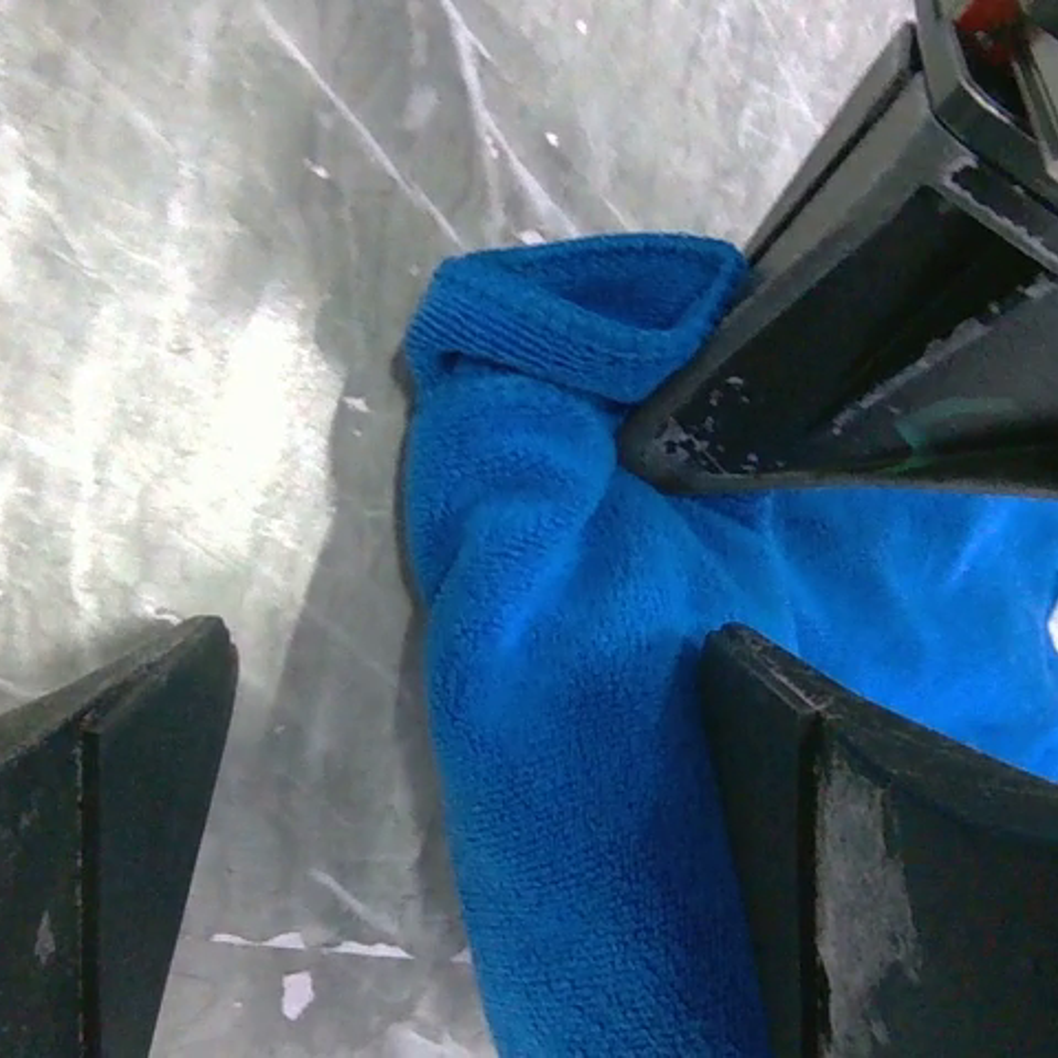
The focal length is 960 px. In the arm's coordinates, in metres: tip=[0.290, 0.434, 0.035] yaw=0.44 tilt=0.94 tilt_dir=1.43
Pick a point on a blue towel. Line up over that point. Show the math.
Blue towel: pixel (585, 571)
Where the gripper would land: (465, 644)
Gap right in the image ≈ 0.017 m
Gap up in the image ≈ 0.011 m
Image right, in the arm's axes = (cos(yaw), sin(yaw)) = (cos(0.44), sin(0.44)) = (0.905, 0.426)
Image up, in the arm's axes = (-sin(yaw), cos(yaw)) = (-0.426, 0.905)
Move = gap right · image right + gap up · image up = 0.017 · (0.905, 0.426) + 0.011 · (-0.426, 0.905) = (0.011, 0.017) m
New position = tip + move = (0.290, 0.434) + (0.011, 0.017) = (0.301, 0.451) m
Distance to move = √(0.011² + 0.017²) = 0.02025 m
Lined up before the move (within 0.02 m)? 0.02025 ≥ 0.02, so no
